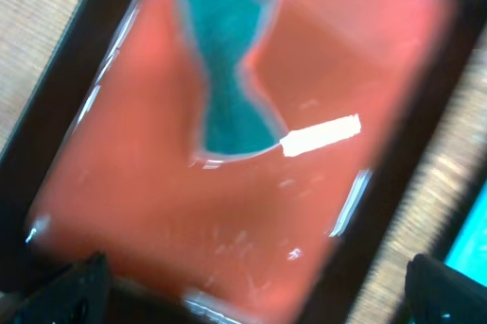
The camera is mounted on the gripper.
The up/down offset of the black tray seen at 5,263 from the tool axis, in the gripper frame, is 3.9 centimetres down.
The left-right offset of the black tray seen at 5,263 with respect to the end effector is 12.4 centimetres to the left.
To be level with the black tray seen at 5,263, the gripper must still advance 4.0 centimetres.
